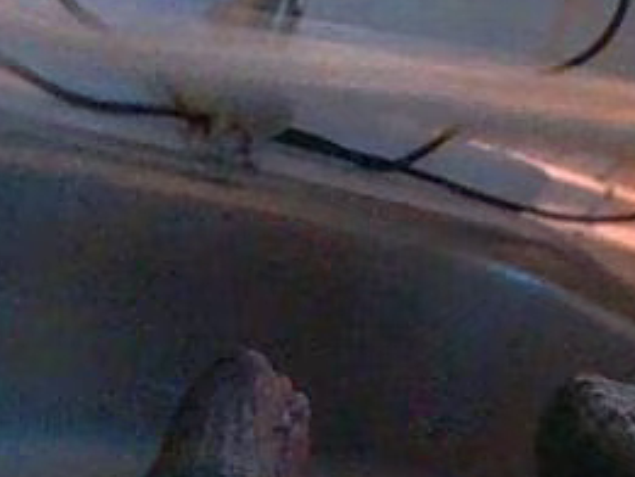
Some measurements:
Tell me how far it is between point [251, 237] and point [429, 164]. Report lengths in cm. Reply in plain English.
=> That's roughly 19.4 cm.
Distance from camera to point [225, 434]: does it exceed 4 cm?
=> Yes
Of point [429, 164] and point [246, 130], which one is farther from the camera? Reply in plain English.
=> Point [429, 164] is deeper.
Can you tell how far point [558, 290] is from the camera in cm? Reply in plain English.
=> That's 59.4 cm.
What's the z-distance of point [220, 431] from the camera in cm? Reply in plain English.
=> Maybe 8.3 cm.
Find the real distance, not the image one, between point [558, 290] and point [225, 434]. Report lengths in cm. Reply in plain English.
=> Somewhere around 53.4 cm.
